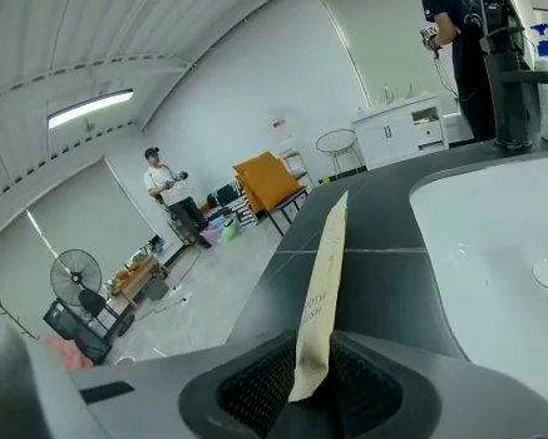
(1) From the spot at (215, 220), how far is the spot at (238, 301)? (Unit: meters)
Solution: 1.85 m
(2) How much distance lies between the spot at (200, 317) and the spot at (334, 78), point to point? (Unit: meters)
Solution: 3.21 m
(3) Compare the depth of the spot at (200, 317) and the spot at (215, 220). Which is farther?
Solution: the spot at (215, 220)
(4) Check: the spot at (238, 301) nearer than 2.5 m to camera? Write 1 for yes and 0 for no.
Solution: 1
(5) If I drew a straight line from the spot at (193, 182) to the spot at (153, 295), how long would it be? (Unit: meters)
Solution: 2.43 m
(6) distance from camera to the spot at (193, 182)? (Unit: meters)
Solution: 4.10 m
